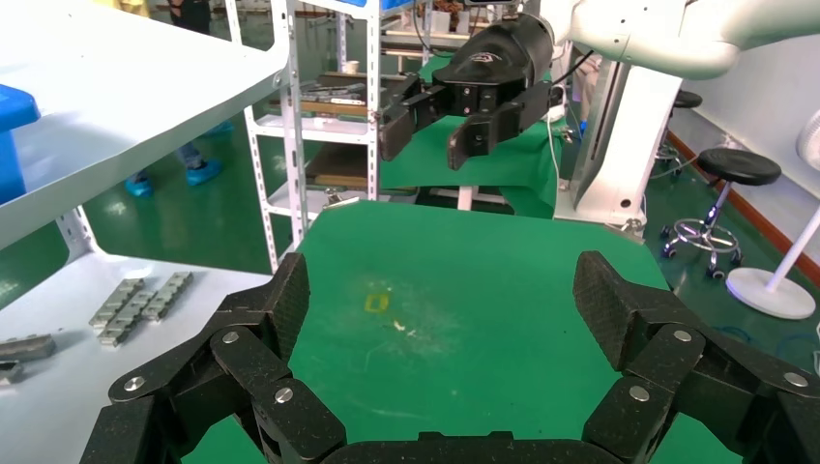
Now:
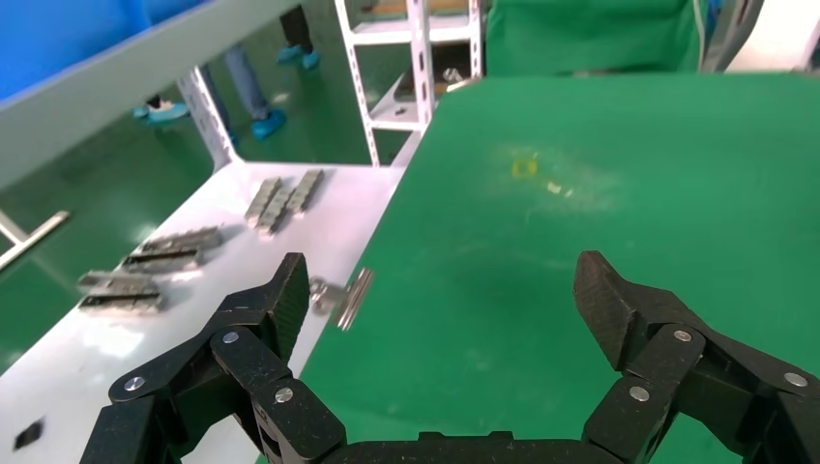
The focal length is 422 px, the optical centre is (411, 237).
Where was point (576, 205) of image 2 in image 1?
[415, 346]
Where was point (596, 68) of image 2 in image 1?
[476, 185]
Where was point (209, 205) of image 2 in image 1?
[48, 306]
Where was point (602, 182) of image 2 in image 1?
[443, 322]
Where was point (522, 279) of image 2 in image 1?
[350, 429]
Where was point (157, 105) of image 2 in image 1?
hidden
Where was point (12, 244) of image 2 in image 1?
out of view
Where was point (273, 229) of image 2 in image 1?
[120, 339]
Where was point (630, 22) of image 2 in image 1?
[503, 152]
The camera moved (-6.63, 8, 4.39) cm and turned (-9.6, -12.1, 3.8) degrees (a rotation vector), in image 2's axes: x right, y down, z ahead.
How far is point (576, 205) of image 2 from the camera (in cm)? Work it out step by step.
In image 1: (415, 346)
Lens distortion: small
With the camera's turn undone = (415, 346) rotated by (9.6, 12.1, -3.8) degrees = (509, 271)
Disparity in x = 509 - 576 = -67 px
Pixels from centre = 509 - 411 = 98 px
Depth = (focal length · move right - pixels from centre · move ahead) / disparity = (422 · (-6.63) - 98 · 4.39) / (-67) = (-2797.86 - 430.22) / (-67) = -3228.08 / (-67) = 48.2 cm
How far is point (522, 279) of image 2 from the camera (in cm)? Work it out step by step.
In image 1: (350, 429)
Lens distortion: small
With the camera's turn undone = (350, 429) rotated by (9.6, 12.1, -3.8) degrees = (450, 349)
Disparity in x = 450 - 522 = -72 px
Pixels from centre = 450 - 411 = 39 px
Depth = (focal length · move right - pixels from centre · move ahead) / disparity = (422 · (-6.63) - 39 · 4.39) / (-72) = (-2797.86 - 171.21) / (-72) = -2969.07 / (-72) = 41.2 cm
